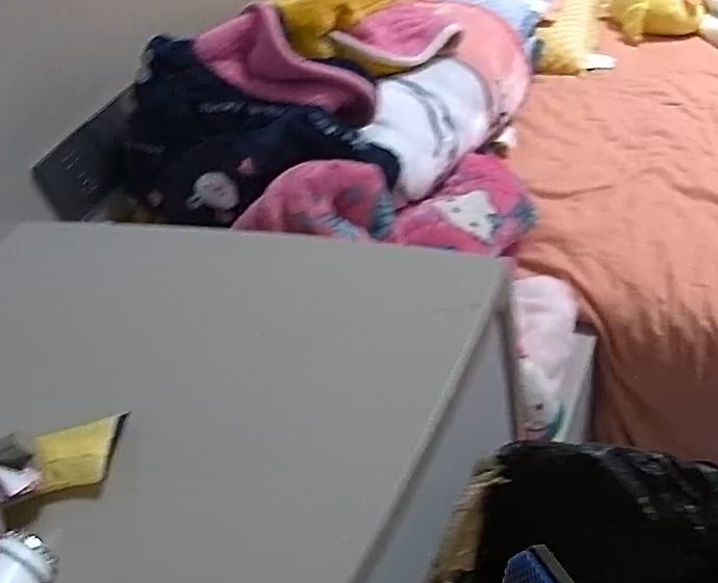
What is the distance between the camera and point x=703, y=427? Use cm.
68.4 cm
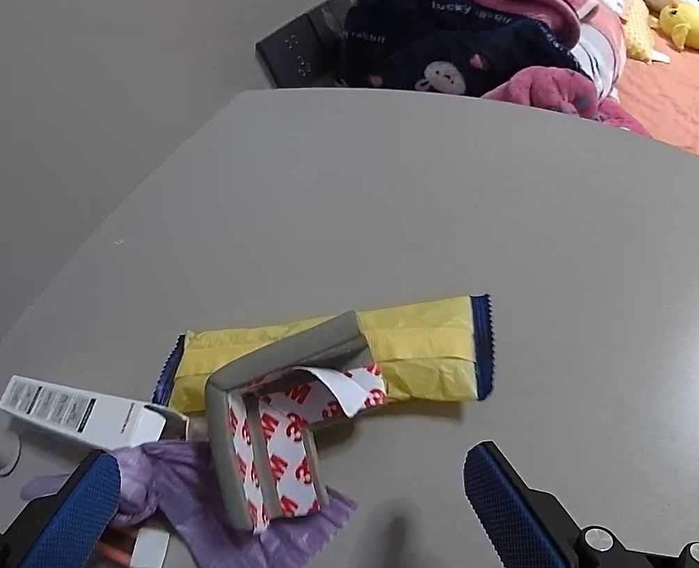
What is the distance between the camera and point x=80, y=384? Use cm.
22.1 cm
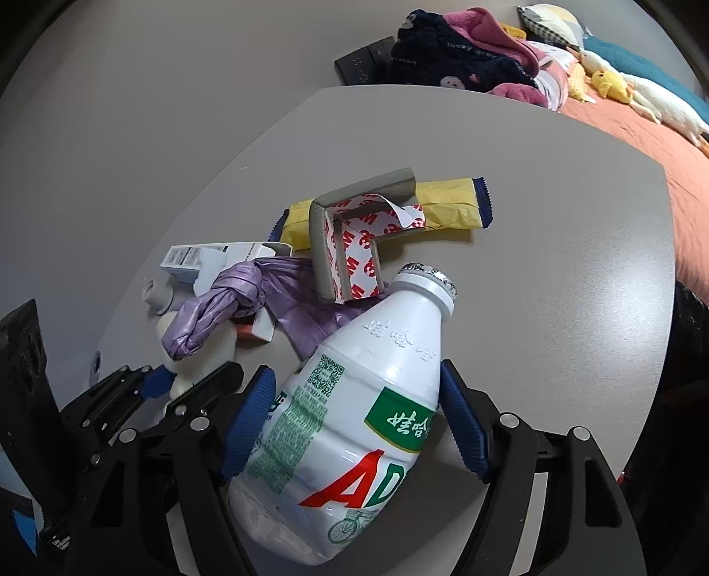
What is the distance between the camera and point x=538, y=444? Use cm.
6.5 cm
